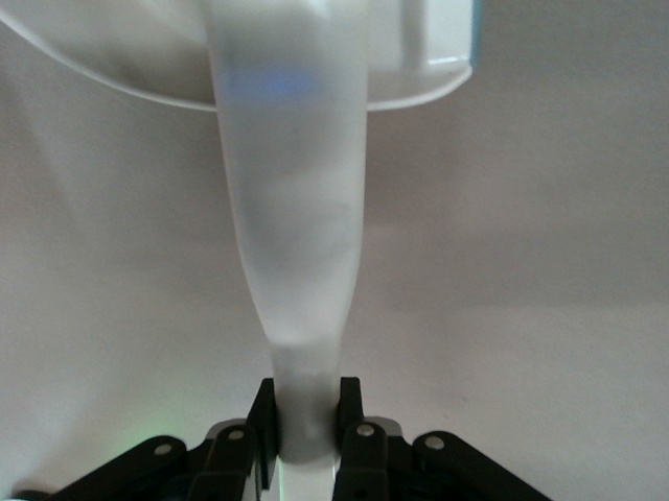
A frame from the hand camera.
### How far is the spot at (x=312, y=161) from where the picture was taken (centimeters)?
Approximately 13.2 cm.

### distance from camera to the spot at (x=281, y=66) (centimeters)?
About 12.1 cm from the camera.

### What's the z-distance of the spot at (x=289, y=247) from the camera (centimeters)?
Estimated at 13.7 cm.

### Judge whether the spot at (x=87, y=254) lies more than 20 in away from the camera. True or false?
False.

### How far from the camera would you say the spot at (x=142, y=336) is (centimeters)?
Close to 28.7 cm.

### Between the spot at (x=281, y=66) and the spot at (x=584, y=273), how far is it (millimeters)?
~176 mm

